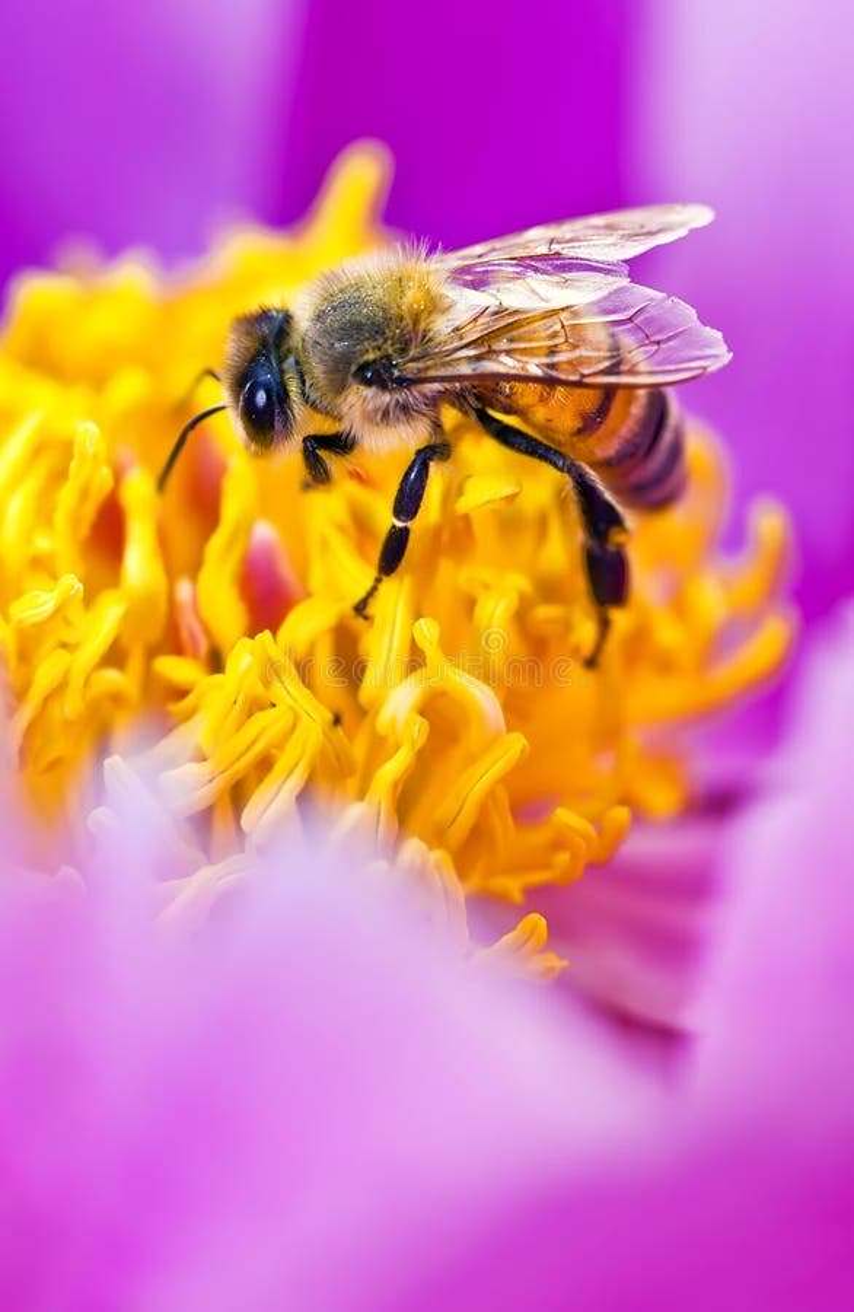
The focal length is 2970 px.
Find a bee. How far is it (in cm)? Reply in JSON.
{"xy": [488, 366], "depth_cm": 7.6}
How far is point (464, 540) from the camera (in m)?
0.083
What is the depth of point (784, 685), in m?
0.098
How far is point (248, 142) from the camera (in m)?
0.107
